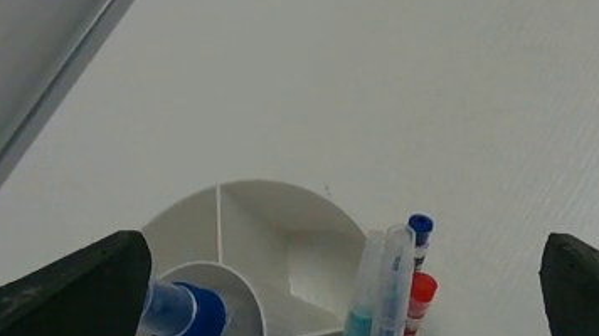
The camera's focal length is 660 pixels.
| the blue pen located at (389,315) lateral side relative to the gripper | Right |
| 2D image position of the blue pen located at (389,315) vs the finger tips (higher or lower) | Lower |
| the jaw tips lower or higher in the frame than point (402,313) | Higher |
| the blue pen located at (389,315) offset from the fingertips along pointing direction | 1.5 centimeters |
